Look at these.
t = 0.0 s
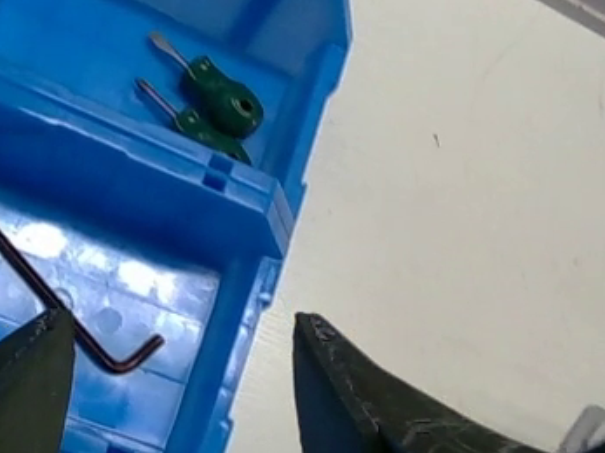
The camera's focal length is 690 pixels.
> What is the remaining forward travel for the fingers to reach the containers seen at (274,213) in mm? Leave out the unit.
166
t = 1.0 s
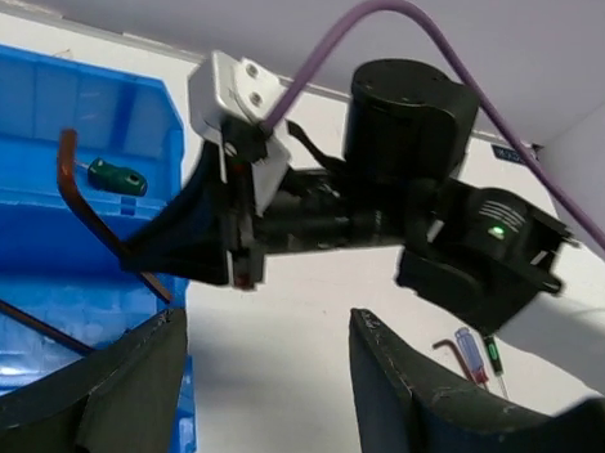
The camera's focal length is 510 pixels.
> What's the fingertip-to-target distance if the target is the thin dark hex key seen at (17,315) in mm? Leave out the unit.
377
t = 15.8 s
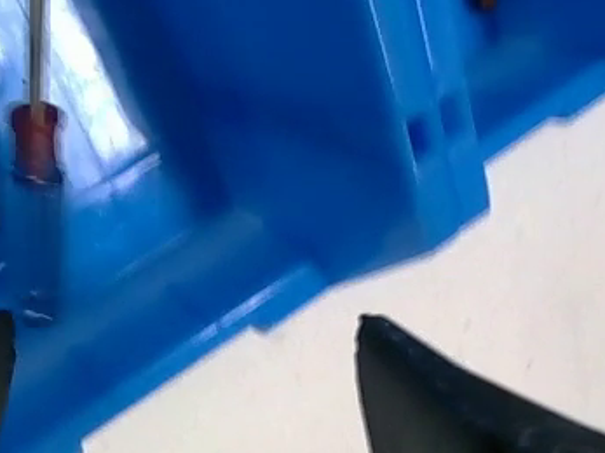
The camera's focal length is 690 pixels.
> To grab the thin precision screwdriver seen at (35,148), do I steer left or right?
left
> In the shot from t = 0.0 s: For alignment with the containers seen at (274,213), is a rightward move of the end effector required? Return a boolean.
true
